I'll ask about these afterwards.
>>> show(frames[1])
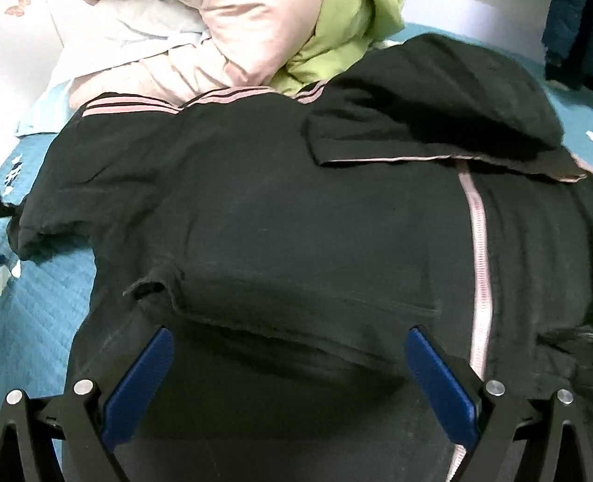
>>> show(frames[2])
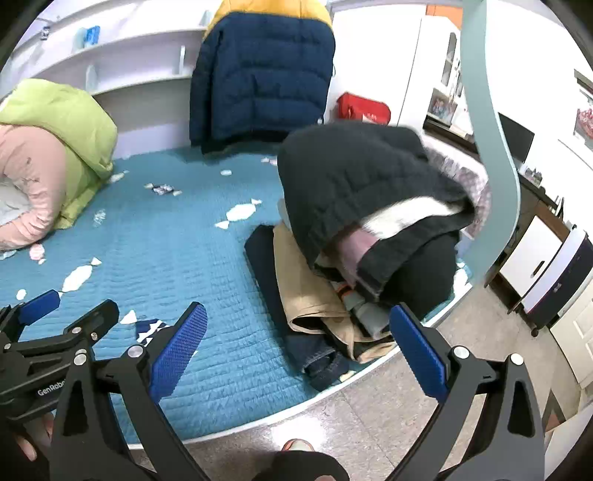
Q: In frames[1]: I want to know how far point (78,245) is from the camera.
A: 29.7 cm.
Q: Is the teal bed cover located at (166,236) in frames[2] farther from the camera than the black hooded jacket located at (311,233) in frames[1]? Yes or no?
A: Yes.
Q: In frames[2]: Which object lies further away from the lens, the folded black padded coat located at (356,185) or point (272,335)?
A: Point (272,335).
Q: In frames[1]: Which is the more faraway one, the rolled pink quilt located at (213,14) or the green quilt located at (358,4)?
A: The green quilt.
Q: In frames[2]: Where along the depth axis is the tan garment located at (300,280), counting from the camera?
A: 32.7 cm.
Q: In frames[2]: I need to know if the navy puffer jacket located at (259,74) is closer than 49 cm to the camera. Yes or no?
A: No.
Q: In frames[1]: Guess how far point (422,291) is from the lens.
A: 20.3 cm.
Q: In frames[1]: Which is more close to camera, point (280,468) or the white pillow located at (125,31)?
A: Point (280,468).
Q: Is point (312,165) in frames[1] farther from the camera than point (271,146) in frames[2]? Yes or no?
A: No.
